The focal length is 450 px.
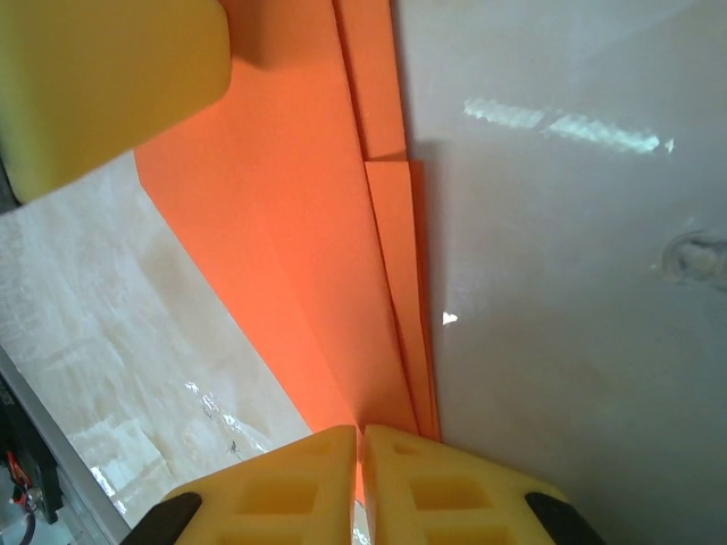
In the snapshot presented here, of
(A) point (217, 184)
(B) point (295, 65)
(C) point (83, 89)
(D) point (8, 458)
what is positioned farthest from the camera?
(D) point (8, 458)

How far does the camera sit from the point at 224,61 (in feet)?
0.254

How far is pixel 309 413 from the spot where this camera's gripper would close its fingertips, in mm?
17

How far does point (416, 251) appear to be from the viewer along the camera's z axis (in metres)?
0.072

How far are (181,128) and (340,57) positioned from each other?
0.053 meters

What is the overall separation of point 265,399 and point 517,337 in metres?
0.072

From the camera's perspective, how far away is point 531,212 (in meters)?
0.061

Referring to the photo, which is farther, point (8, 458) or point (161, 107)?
point (8, 458)

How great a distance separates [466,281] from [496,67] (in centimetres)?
3.0

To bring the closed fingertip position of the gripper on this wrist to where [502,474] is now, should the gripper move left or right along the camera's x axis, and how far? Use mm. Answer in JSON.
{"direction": "right", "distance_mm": 21}

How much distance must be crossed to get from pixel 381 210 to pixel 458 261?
15 millimetres

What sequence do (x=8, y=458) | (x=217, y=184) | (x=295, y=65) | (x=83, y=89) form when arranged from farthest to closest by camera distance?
(x=8, y=458) → (x=217, y=184) → (x=295, y=65) → (x=83, y=89)

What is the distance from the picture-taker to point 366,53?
6.8cm

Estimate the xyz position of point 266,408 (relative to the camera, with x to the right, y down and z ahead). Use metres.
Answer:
(-0.025, 0.034, 0.115)

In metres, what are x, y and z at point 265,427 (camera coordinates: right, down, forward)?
(-0.026, 0.040, 0.118)

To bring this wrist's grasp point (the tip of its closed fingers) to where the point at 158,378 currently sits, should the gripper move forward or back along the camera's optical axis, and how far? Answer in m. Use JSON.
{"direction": "forward", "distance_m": 0.063}

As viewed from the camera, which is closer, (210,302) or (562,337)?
(562,337)

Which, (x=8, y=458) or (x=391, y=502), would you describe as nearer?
(x=391, y=502)

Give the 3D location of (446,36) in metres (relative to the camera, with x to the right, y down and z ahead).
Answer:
(0.012, -0.034, 0.062)

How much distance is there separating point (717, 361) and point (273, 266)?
7.7 centimetres

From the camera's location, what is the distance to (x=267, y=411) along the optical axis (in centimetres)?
11.5

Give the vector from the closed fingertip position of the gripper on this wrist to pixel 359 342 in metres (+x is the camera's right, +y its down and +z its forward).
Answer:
(-0.001, -0.023, -0.008)

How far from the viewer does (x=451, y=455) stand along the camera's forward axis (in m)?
0.075

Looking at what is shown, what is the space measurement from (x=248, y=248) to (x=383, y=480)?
58mm

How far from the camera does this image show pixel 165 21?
6.2cm

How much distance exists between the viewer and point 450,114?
0.065 meters

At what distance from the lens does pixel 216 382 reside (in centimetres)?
12.9
